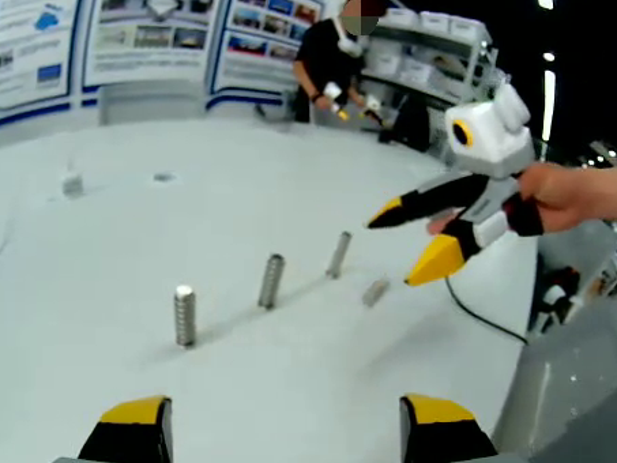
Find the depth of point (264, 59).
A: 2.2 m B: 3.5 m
A

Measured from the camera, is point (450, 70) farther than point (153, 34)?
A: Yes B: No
A

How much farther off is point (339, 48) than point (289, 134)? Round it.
0.3 m

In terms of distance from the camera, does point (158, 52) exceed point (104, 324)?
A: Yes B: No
A

